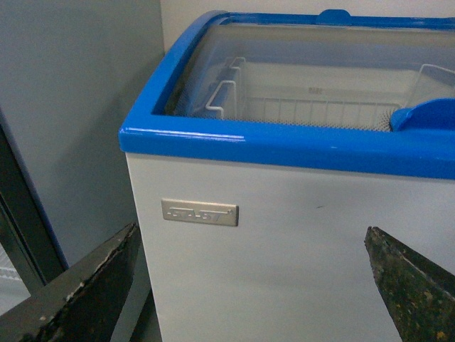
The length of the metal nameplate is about 74 mm.
